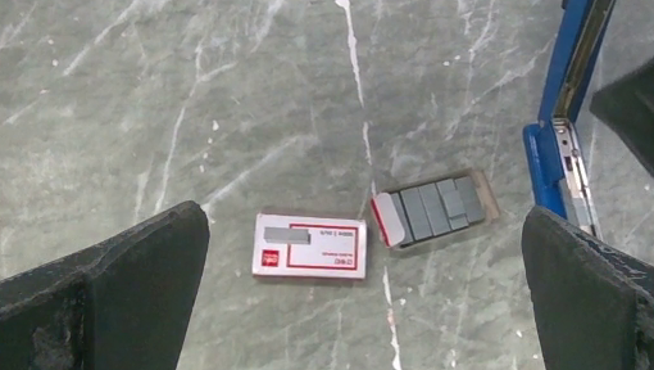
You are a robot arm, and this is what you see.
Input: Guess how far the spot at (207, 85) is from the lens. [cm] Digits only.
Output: 38.3
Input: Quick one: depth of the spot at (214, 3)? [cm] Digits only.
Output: 39.9
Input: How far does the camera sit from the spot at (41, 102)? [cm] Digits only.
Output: 36.9
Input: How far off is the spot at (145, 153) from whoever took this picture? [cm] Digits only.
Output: 36.8
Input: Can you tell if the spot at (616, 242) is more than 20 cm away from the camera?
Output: Yes.
